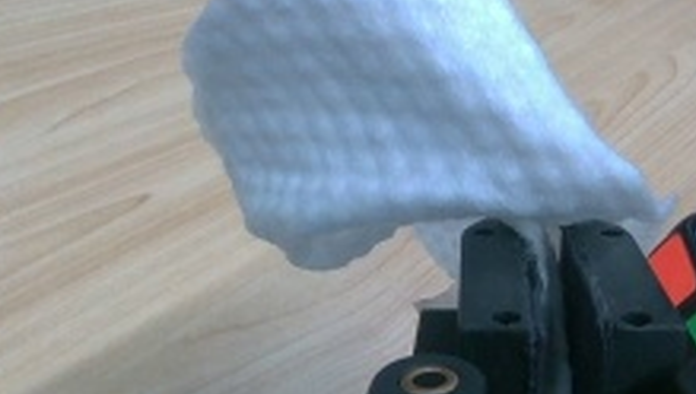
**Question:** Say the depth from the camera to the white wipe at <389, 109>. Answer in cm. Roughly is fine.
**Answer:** 10 cm.

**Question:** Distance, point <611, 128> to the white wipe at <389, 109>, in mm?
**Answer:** 242 mm.

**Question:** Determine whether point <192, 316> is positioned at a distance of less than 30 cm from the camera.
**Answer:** Yep.

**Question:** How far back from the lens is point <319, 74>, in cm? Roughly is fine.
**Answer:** 11 cm.

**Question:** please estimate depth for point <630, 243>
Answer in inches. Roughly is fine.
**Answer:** 4 in.

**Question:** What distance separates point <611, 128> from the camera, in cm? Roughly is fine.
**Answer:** 31 cm.

